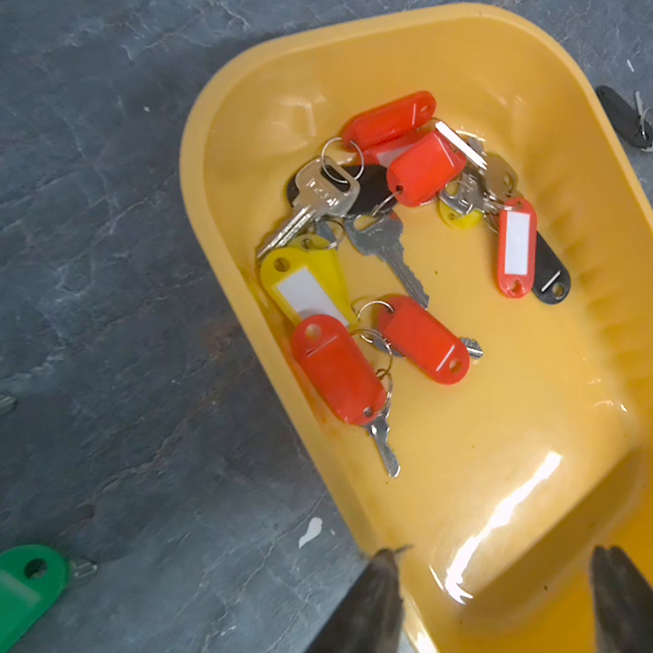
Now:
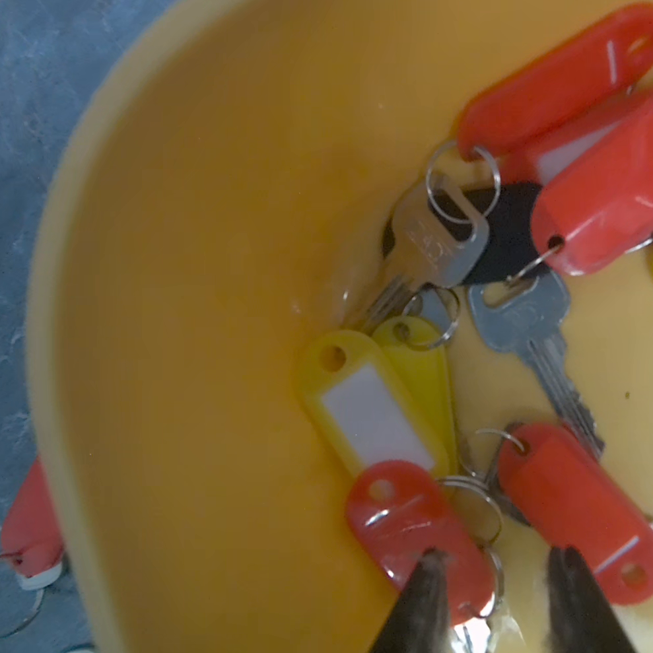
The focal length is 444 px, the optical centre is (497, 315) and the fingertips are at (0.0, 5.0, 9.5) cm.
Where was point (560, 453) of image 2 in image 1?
[410, 307]
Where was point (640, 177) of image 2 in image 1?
[433, 162]
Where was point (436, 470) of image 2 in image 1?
[341, 318]
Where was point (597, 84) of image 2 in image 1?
[407, 123]
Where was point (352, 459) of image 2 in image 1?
[295, 318]
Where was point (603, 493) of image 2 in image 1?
[433, 325]
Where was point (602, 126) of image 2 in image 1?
[408, 144]
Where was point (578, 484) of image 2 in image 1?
[421, 322]
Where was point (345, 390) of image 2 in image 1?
[289, 280]
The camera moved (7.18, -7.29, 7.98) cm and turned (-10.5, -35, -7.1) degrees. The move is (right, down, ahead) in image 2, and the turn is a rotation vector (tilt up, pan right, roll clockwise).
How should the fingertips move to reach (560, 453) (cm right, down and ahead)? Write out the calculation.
Same point in image 1: (410, 307)
Lens distortion: small
Without the rotation = (410, 307) rotated by (10.5, 35, 7.1) degrees = (703, 225)
Parallax in y = 225 − 453 = -228 px
Pixels from centre = 225 − 315 = -90 px
Depth = (focal length × move down − pixels from centre × move ahead) / parallax = (444 × (-7.29) − (-90) × 7.98) / (-228) = (-3236.76 − (-718.2)) / (-228) = -2518.56 / (-228) = 11.0 cm
Right of the camera ≈ 1.6 cm
Down from the camera ≈ 3.2 cm
From the fingertips = (right, down, depth) − fingertips = (1.6, 3.2, 11.0) − (0.0, 5.0, 9.5) = (1.6, -1.8, 1.5) cm
Is that point where the fingertips would close? no
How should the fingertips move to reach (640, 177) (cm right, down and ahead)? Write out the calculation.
Same point in image 1: (433, 162)
Lens distortion: small, but non-square pixels can throw off triangulation
Depth by eye ≈ 9.4 cm
Right of the camera ≈ 3.1 cm
Down from the camera ≈ -2.7 cm
From the fingertips = (right, down, depth) − fingertips = (3.1, -2.7, 9.4) − (0.0, 5.0, 9.5) = (3.1, -7.7, -0.1) cm
Is that point where the fingertips would close? no
